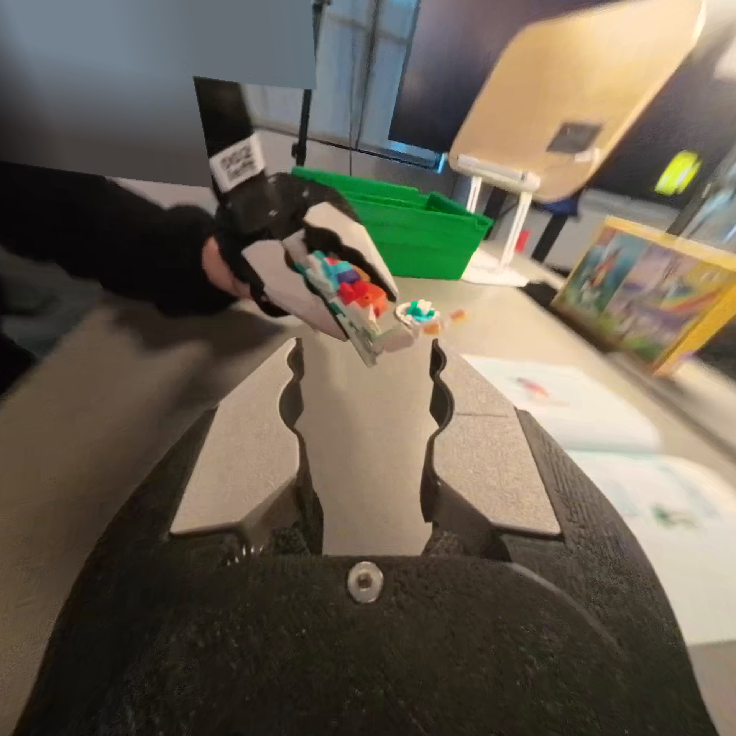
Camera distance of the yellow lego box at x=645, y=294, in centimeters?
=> 40
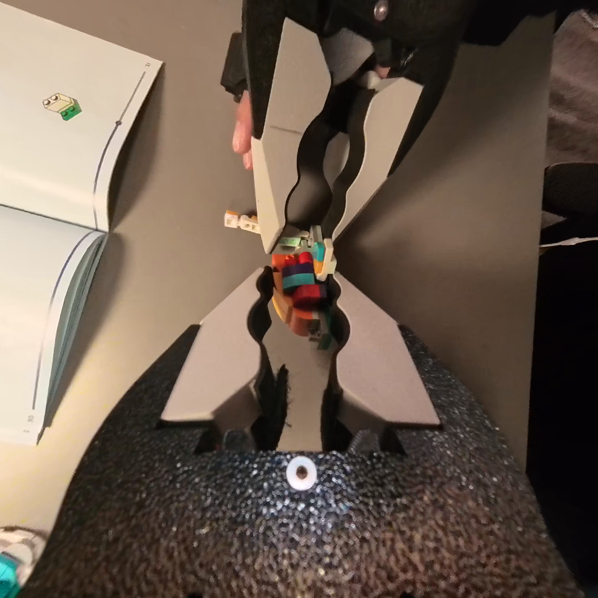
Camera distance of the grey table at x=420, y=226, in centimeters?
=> 19
